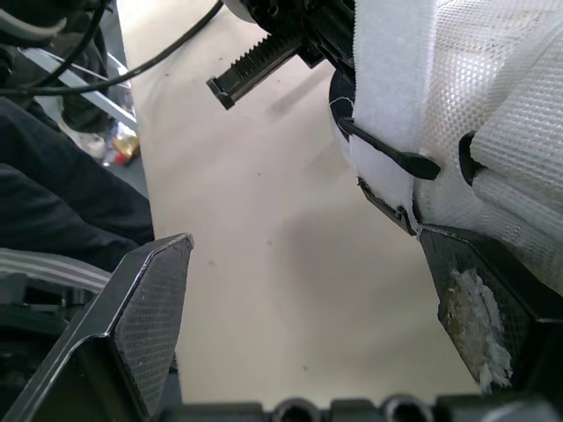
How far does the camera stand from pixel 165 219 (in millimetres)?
208

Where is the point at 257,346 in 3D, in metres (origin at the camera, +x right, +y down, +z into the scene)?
(-0.012, 0.059, 0.150)

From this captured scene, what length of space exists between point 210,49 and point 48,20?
0.101 meters

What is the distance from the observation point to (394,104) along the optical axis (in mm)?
82

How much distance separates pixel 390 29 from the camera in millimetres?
74

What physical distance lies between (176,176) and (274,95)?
8.0 centimetres

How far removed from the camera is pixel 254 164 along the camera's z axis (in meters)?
0.192

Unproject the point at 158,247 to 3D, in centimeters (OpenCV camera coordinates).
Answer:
(-3.0, 0.8, 8.3)

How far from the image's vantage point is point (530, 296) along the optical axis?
61mm

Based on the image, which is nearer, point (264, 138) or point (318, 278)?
point (318, 278)

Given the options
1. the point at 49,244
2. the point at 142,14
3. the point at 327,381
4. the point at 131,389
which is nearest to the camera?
the point at 131,389

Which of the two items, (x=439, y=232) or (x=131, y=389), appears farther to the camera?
(x=439, y=232)

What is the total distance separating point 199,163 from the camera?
21.3 centimetres

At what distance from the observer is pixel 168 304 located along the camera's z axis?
0.272ft

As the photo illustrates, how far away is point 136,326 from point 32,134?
0.741 meters

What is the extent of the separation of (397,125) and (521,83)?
2.6cm

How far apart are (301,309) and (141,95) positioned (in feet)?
0.728

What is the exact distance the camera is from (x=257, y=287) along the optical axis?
162 mm

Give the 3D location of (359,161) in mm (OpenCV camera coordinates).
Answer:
(22, -15, 102)

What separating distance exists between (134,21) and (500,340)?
38.4cm

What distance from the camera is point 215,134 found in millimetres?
216

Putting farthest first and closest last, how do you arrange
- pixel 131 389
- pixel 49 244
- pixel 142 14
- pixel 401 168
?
pixel 49 244 → pixel 142 14 → pixel 401 168 → pixel 131 389

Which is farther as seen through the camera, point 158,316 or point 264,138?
point 264,138
